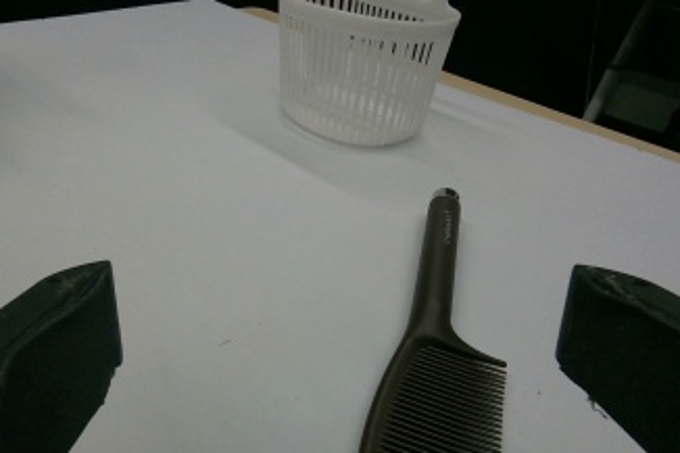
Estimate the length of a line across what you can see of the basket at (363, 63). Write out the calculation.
Physical span ≈ 12.0 cm
Edge pixels: (280, 73), (439, 73)
Span in pixels = 439 − 280 = 159 px
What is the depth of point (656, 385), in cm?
7.0
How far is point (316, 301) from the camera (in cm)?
23.0
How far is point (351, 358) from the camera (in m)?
0.205
